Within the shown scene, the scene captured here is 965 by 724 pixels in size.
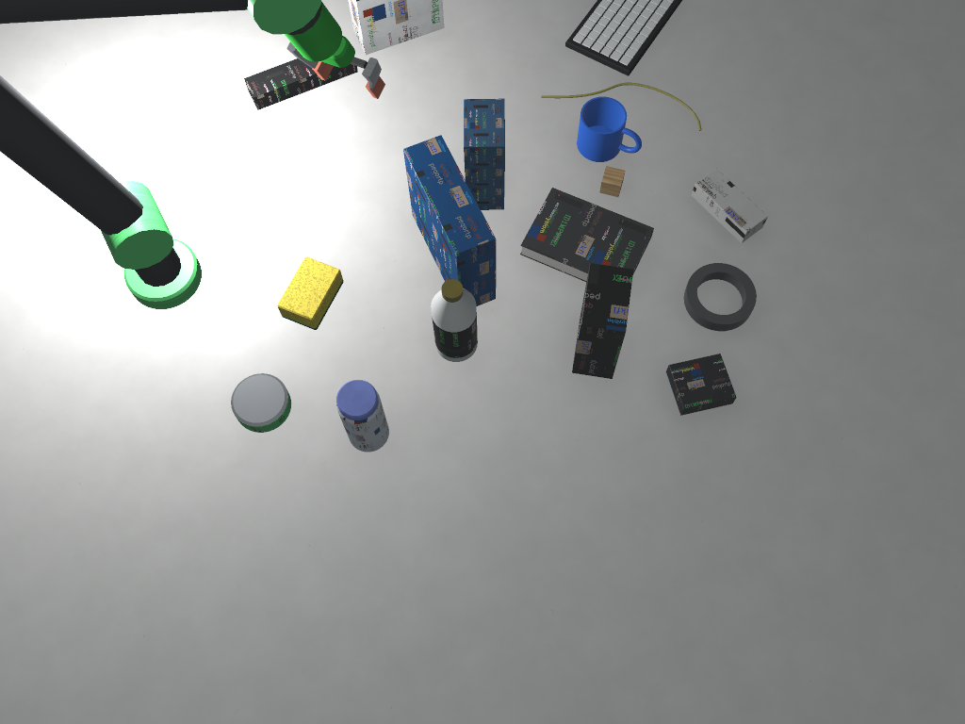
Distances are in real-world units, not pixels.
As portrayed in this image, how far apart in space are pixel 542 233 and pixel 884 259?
0.555 m

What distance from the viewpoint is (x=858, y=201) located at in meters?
1.599

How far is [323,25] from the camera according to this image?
1224 mm

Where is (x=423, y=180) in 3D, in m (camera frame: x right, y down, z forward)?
(-0.086, -0.265, 1.406)

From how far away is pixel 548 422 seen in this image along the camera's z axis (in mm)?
1447

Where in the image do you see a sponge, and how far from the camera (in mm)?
(310,293), 1496 mm

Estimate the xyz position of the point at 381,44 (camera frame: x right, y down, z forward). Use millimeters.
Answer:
(-182, -570, 1728)

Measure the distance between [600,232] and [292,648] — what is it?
785mm

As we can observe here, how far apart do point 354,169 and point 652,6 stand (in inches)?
24.75

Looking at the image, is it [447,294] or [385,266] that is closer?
[447,294]

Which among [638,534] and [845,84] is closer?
[638,534]

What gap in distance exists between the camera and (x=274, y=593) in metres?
1.348

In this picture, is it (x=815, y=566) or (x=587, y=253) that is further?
(x=587, y=253)

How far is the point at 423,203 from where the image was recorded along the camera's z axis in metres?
1.446

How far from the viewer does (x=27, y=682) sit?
130.3 cm

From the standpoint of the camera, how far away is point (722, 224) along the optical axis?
158.2 centimetres

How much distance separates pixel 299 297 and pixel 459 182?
1.023 feet

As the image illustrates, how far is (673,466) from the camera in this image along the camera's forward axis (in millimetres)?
1417
